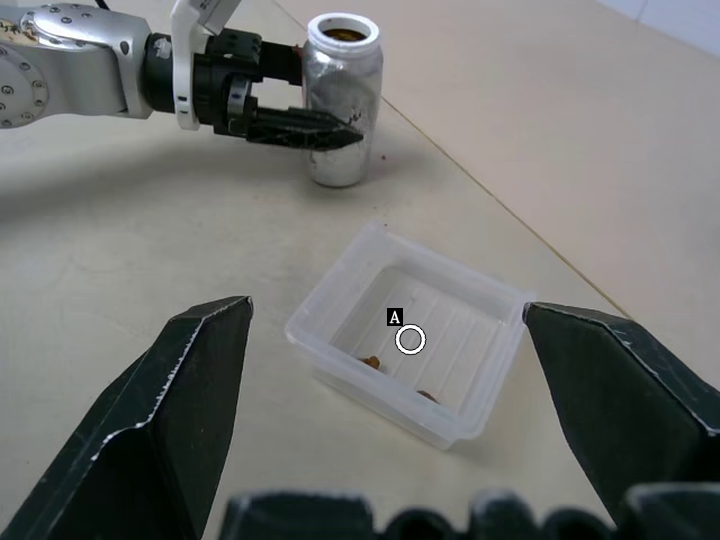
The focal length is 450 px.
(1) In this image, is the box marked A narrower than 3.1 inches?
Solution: No
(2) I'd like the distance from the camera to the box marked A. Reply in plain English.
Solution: The camera sees the box marked A at a depth of 10.0 inches.
